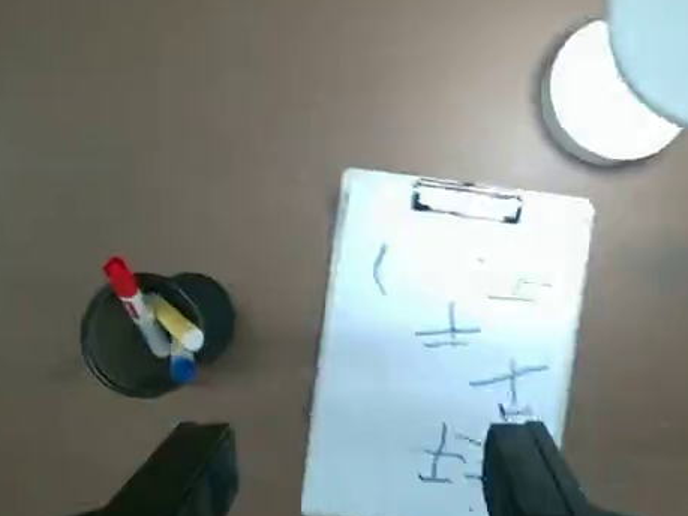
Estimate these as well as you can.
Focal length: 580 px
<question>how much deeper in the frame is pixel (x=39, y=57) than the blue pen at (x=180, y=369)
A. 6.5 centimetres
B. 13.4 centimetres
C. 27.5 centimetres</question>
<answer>B</answer>
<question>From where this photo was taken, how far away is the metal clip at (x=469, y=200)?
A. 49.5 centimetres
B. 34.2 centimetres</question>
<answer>A</answer>
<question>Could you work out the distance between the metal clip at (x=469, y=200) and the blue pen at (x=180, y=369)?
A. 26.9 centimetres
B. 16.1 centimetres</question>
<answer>A</answer>
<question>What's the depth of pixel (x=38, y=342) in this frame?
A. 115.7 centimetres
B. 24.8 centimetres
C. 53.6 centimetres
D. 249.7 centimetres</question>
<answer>C</answer>
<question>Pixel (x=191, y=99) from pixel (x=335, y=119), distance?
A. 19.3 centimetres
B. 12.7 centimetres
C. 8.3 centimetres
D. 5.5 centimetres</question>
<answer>B</answer>
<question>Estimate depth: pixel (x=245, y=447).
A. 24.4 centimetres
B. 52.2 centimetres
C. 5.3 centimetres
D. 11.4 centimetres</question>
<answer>B</answer>
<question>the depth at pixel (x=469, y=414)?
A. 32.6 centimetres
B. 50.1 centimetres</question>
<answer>B</answer>
